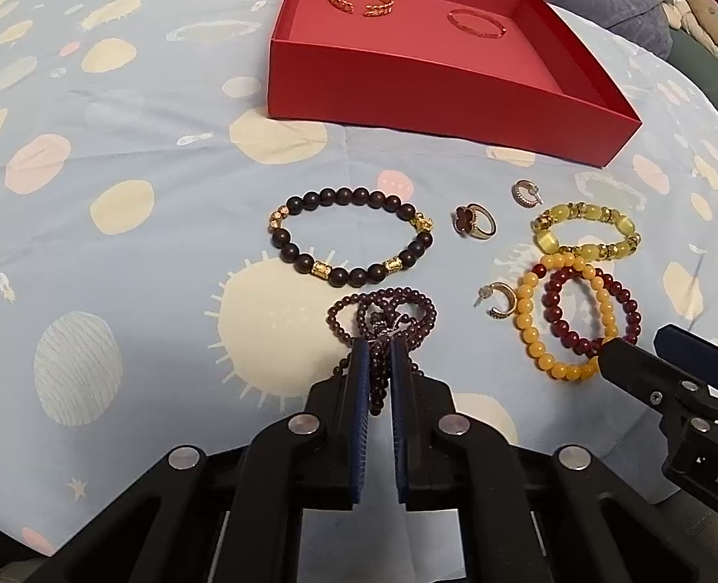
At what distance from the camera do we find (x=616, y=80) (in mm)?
331

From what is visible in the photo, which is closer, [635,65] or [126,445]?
[126,445]

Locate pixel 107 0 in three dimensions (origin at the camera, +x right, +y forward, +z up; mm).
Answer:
(-258, 243, 274)

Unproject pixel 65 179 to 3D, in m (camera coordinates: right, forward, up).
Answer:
(-0.159, 0.160, 0.054)

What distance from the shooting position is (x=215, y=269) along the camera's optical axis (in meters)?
0.157

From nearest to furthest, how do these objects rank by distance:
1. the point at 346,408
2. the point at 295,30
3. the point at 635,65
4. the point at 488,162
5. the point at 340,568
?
the point at 346,408
the point at 340,568
the point at 488,162
the point at 295,30
the point at 635,65

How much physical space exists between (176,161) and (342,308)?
11.4cm

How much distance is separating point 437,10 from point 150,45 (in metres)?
0.266

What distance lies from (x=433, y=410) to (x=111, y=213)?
0.543 ft

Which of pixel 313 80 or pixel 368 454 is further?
pixel 313 80

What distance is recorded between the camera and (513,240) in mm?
192

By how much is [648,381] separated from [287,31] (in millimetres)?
285

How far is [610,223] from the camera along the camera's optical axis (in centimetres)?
21.5

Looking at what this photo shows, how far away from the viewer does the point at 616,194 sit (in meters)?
0.229

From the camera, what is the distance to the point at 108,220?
15.6cm

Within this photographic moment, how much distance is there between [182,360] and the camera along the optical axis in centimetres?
13.9

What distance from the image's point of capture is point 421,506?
70 mm

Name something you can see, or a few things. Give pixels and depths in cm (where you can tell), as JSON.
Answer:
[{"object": "dark bead bracelet", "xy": [350, 235]}, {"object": "red box", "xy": [442, 89], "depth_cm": 18.2}, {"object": "yellow-green bracelet", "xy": [585, 232]}, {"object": "ring", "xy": [477, 222]}, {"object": "purple bead strand", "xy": [385, 308]}]
